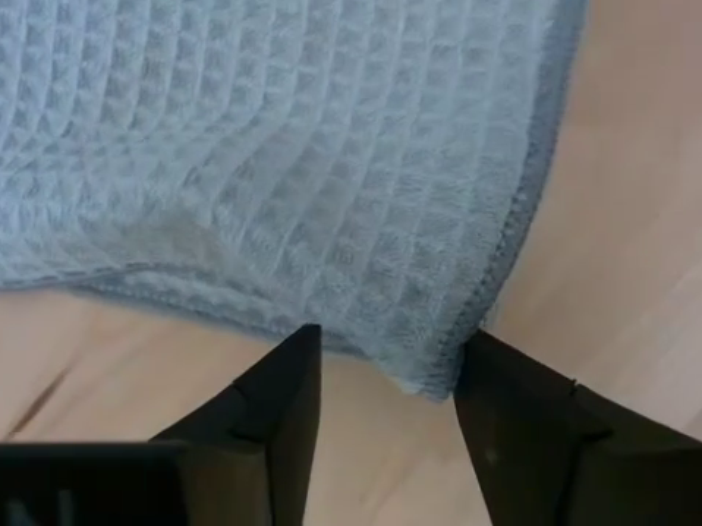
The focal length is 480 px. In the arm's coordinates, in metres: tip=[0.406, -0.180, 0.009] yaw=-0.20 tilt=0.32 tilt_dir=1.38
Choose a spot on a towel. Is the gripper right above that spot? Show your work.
Towel: at (254, 164)
Going straight down, the gripper lands at: (379, 349)
Offset right in the image ≈ -0.029 m
Offset up in the image ≈ 0.043 m
Image right, in the arm's axes = (cos(yaw), sin(yaw)) = (cos(-0.20), sin(-0.20)) = (0.980, -0.199)
Image up, in the arm's axes = (-sin(yaw), cos(yaw)) = (0.199, 0.980)
Move = offset right × image right + offset up × image up = -0.029 × (0.980, -0.199) + 0.043 × (0.199, 0.980) = (-0.020, 0.048) m
Target = tip + move = (0.406, -0.180) + (-0.020, 0.048) = (0.386, -0.132) m
Distance to move = √((-0.020)² + 0.048²) = 0.052 m
Lined up (within 0.02 m)? 0.052 ≥ 0.02, so no
